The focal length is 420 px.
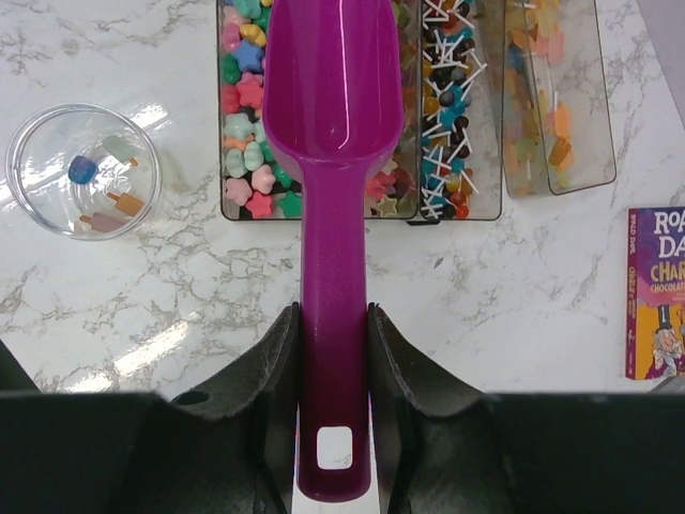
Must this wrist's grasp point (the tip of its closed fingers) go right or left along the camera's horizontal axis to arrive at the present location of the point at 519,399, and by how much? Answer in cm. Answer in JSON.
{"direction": "right", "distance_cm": 1.6}

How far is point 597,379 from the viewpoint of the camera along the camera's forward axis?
1.557ft

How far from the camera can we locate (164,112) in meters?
0.35

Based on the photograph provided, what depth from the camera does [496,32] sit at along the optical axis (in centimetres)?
39.7

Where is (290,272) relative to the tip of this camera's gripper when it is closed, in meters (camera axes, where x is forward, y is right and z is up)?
(0.236, -0.044, 0.008)

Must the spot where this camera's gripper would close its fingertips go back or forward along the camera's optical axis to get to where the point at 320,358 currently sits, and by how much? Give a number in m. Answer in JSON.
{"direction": "back", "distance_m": 0.024}

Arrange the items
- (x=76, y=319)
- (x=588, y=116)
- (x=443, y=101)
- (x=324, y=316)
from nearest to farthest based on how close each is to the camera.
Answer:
(x=324, y=316), (x=76, y=319), (x=443, y=101), (x=588, y=116)

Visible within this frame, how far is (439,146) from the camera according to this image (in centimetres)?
39.2

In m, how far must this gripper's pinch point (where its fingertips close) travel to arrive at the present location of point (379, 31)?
0.12

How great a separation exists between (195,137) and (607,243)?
0.45 meters

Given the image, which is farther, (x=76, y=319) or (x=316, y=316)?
(x=76, y=319)

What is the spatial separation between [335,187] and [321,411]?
6.9cm

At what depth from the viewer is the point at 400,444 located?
64 mm

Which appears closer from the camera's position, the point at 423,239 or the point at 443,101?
the point at 443,101

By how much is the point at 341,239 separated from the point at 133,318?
0.959 ft

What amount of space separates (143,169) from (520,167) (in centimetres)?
35.5

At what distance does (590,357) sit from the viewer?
0.47 metres

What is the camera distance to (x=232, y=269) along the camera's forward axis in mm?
373

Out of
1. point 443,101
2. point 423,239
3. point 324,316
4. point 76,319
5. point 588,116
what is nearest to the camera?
point 324,316

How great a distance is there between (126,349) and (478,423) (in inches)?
14.90

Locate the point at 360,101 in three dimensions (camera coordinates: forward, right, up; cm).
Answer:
(16.2, 0.8, 6.1)

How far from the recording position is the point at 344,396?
0.12 metres

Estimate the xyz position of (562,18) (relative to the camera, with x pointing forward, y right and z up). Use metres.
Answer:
(0.434, 0.233, 0.251)

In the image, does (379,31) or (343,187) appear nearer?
(343,187)

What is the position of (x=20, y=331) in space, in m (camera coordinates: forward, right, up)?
(0.337, -0.260, -0.060)

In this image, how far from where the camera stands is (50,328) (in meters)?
0.34

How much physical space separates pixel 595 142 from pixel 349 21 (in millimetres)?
400
